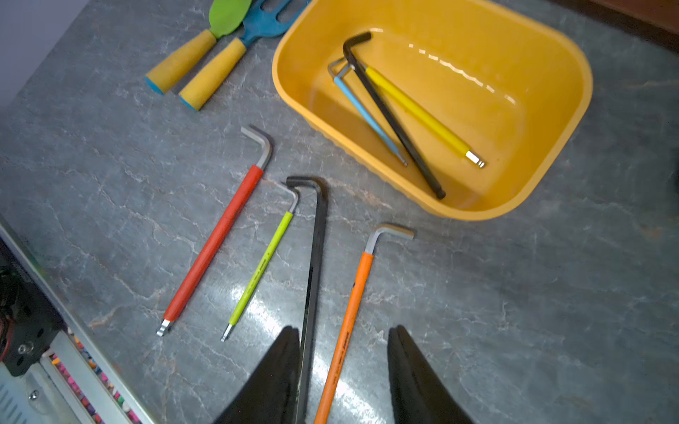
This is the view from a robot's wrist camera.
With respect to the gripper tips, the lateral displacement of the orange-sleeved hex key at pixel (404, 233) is 6.0cm right.
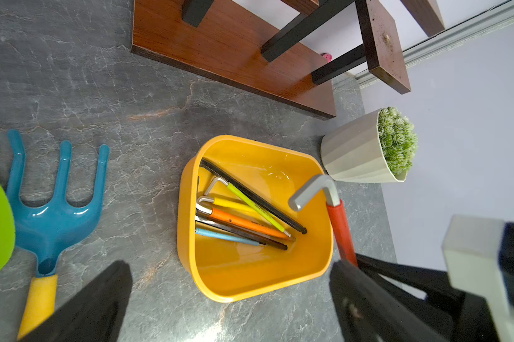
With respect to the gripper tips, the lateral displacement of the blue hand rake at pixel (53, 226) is 15.5cm left.
